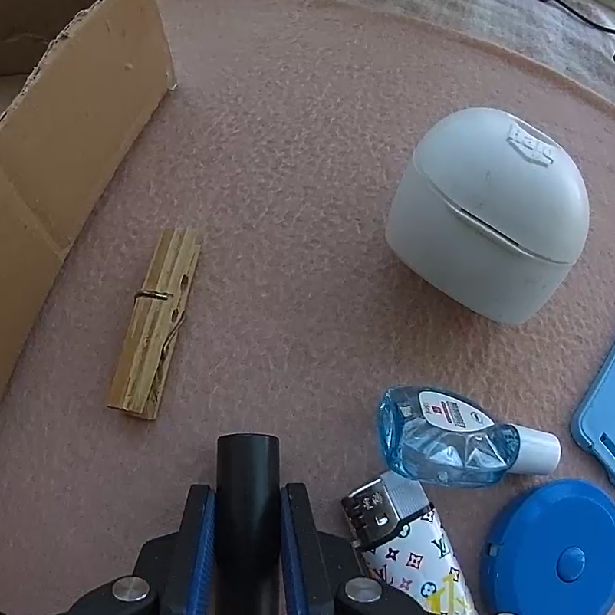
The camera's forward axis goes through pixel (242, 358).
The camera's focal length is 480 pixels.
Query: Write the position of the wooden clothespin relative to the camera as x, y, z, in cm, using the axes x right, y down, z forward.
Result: [-3.0, 0.0, 12.9]
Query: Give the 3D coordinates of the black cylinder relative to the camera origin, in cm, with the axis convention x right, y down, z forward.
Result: [0.0, 3.0, 11.5]
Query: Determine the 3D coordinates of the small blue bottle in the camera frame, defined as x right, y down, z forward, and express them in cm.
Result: [4.5, 1.4, 10.6]
